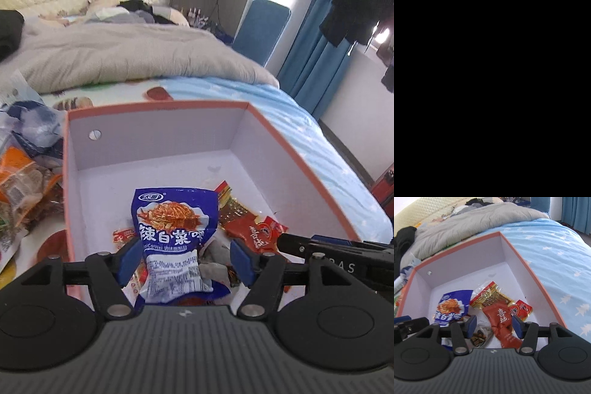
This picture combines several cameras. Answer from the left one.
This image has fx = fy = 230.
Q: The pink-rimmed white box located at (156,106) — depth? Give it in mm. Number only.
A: 312
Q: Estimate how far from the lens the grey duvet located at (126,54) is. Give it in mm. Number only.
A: 513
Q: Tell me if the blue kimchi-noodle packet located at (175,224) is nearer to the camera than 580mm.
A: yep
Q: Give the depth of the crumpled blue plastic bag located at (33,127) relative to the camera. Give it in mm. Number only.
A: 267
